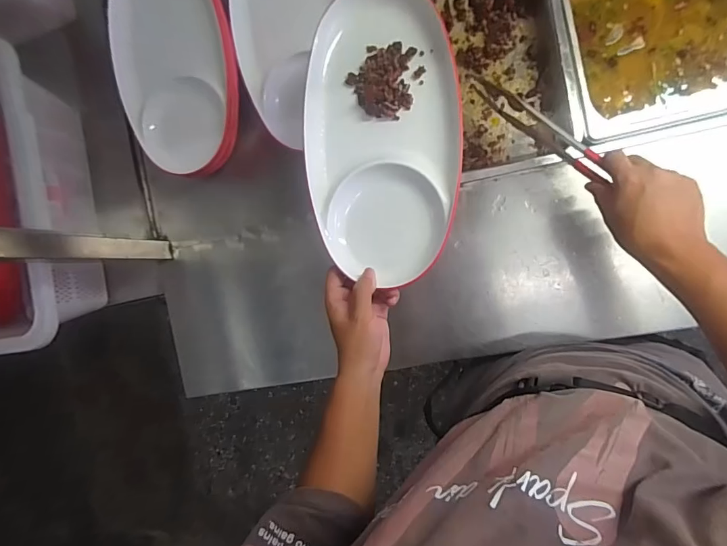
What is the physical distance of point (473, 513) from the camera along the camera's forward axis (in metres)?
0.274

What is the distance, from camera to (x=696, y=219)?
0.401 m

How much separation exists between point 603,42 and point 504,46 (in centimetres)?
13.4

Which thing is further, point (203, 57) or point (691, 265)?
point (203, 57)

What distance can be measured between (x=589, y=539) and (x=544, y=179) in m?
0.452

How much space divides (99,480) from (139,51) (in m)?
1.632

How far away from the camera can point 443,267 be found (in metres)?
0.618

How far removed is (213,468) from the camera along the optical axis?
1.602 metres

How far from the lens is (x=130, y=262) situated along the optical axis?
801mm

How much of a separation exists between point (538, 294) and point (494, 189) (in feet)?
0.526

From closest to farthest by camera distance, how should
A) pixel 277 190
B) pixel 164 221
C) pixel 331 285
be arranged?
pixel 331 285 → pixel 277 190 → pixel 164 221

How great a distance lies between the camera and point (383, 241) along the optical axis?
0.503 meters

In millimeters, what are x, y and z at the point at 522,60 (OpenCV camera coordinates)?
(233, -308, 629)

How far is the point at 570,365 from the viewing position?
435 millimetres

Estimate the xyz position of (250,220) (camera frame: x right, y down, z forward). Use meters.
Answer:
(-0.171, -0.079, 0.678)

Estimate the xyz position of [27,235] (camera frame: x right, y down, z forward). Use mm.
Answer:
(-521, -57, 707)

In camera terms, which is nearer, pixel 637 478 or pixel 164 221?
pixel 637 478

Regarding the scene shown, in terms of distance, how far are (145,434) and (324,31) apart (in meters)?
1.648

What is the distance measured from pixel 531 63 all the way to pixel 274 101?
1.230ft

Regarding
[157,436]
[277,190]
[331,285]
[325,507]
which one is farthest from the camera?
[157,436]

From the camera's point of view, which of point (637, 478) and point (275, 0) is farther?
point (275, 0)

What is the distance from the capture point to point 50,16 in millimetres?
660

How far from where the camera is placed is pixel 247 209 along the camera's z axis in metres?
0.678
